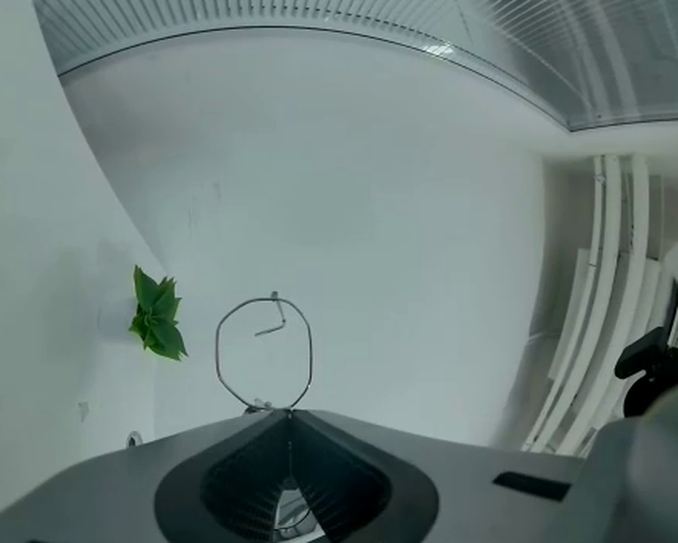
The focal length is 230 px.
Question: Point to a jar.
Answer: Not in view.

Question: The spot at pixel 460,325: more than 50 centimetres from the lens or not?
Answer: Yes.

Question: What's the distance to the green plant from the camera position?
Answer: About 32.3 centimetres.

